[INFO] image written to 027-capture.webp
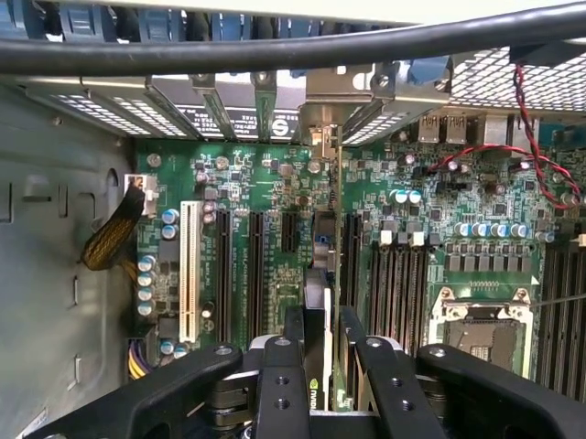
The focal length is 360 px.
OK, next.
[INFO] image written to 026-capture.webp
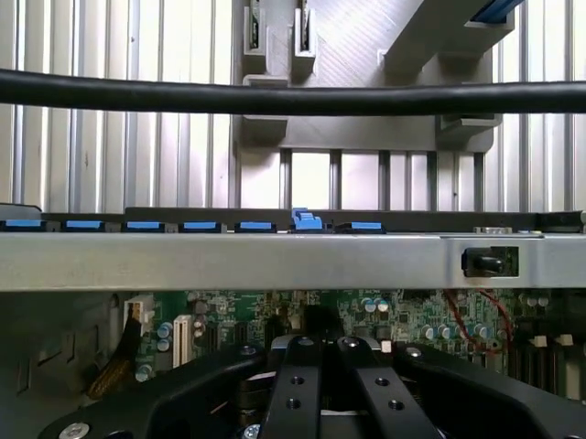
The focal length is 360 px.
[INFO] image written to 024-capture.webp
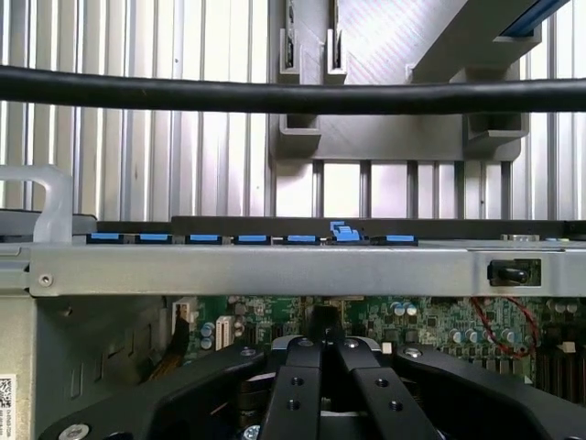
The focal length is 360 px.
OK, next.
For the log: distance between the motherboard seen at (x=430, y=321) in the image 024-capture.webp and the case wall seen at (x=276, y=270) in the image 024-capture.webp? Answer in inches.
7.8in

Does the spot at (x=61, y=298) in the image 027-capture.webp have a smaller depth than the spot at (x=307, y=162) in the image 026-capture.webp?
yes

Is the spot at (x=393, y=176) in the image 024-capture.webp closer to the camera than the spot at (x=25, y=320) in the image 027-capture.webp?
no

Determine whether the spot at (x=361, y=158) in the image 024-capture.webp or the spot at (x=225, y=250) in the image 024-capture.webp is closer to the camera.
the spot at (x=225, y=250) in the image 024-capture.webp

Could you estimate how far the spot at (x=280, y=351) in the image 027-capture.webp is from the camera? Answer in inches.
4.2in

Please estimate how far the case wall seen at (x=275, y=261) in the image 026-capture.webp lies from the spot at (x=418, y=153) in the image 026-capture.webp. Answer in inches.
8.8in

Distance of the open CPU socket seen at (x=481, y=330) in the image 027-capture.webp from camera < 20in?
yes

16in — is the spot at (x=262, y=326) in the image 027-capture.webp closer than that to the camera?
yes

